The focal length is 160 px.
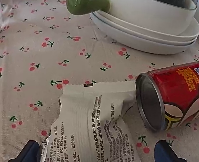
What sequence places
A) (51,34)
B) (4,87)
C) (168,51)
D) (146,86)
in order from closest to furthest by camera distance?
(146,86)
(4,87)
(168,51)
(51,34)

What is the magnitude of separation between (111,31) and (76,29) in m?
0.064

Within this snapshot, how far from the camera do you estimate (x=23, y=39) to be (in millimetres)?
204

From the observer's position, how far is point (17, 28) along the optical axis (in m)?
0.222

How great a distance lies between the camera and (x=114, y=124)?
0.108 metres

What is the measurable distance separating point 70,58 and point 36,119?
8.3 cm

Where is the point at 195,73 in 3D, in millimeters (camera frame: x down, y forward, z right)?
(-7, 113, 77)

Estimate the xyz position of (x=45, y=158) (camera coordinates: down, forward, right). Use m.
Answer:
(0.047, 0.088, -0.034)

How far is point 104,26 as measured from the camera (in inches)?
7.53

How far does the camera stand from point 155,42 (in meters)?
0.178

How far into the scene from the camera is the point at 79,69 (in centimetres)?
17.5

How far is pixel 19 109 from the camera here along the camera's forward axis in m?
0.133

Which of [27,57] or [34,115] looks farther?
[27,57]

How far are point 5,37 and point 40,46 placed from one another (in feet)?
0.225

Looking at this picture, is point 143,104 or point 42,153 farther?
point 143,104

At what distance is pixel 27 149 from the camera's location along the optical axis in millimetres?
91

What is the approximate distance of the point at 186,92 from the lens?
0.348 feet

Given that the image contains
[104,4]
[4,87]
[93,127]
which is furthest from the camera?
[104,4]

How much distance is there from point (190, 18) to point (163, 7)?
51mm

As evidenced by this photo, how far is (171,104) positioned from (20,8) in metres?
0.303

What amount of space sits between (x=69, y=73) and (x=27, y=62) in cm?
5.4

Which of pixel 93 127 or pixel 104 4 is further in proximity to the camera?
pixel 104 4

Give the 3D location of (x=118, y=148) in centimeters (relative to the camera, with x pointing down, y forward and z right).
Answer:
(4.6, 10.4, 1.3)
